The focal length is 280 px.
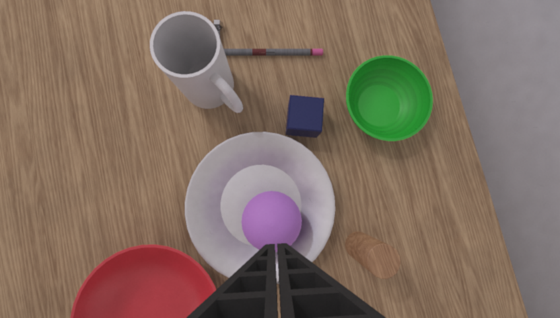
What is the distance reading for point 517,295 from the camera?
35.0 centimetres

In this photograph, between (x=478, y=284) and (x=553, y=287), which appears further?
(x=553, y=287)

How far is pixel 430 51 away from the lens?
0.38 metres

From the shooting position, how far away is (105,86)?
359mm

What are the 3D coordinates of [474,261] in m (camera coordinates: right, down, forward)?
(0.246, 0.129, 0.352)

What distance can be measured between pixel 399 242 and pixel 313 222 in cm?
11.5

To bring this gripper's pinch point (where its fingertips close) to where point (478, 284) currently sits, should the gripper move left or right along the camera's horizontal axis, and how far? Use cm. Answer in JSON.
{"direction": "right", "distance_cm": 25.1}

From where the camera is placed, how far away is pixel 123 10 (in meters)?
0.37

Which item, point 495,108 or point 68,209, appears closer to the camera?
point 68,209

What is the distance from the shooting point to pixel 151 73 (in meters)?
0.36

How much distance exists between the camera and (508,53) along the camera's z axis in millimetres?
524

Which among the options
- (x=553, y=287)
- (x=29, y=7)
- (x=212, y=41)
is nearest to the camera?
(x=212, y=41)

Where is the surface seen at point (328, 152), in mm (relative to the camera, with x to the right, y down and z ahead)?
(63, -8, 360)

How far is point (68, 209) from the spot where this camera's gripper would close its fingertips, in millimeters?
332

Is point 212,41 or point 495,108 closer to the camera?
point 212,41

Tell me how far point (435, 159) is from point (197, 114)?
0.32 meters

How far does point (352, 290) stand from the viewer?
0.34m

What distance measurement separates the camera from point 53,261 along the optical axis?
33.4 centimetres

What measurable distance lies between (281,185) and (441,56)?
28.1 cm

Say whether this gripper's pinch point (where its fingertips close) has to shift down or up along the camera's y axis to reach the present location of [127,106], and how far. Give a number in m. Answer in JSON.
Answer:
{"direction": "up", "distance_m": 0.115}

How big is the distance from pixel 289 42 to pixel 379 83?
13.2 centimetres

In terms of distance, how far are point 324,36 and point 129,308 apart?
0.42 meters

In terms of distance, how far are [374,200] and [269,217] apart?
0.15m

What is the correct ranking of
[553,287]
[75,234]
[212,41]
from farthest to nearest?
[553,287] > [75,234] > [212,41]

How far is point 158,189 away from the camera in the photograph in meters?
0.35

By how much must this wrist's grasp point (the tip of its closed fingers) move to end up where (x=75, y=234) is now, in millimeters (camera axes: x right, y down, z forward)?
(-248, 44, 205)

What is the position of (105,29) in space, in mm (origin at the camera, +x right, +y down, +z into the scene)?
(-230, -170, 367)
